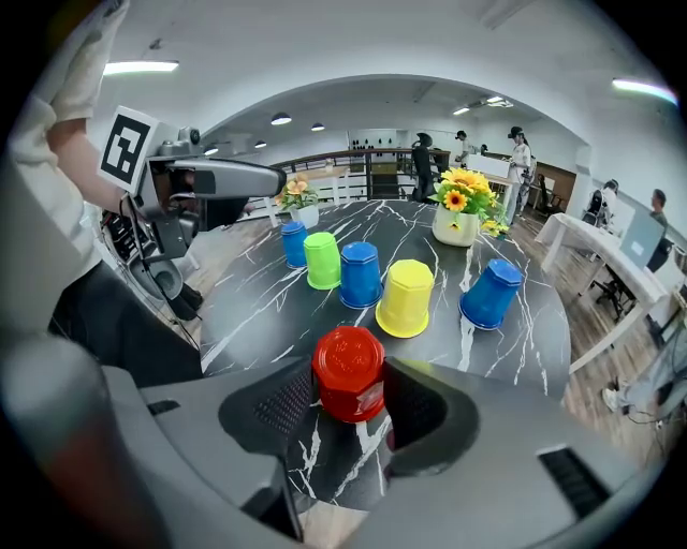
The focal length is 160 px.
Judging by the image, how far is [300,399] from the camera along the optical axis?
89 mm

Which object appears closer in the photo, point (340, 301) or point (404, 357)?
point (404, 357)

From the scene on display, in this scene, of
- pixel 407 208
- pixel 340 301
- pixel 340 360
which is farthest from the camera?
pixel 407 208

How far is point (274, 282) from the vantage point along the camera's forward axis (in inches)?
11.94

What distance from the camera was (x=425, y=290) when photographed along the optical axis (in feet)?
0.526

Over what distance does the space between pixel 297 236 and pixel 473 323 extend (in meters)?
0.328

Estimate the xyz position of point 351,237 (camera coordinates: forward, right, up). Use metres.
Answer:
(0.408, 0.009, 0.107)

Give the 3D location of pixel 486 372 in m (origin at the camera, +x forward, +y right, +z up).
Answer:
(0.140, 0.165, -0.112)

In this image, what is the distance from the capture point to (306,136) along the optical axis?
3.544m

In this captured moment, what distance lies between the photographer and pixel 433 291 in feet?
0.818

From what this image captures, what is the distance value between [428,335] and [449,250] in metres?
0.234

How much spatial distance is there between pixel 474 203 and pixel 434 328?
0.274 m

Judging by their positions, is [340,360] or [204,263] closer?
[340,360]

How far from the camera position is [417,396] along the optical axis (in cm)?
7.0

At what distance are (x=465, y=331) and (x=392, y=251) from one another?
8.50 inches

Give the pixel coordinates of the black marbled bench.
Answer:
[503,355]

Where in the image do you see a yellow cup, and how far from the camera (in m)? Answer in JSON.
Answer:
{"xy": [407, 298], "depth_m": 0.165}

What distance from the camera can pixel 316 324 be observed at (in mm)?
224

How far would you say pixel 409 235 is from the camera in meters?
0.395

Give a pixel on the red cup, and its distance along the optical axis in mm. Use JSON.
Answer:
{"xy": [348, 359], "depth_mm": 111}
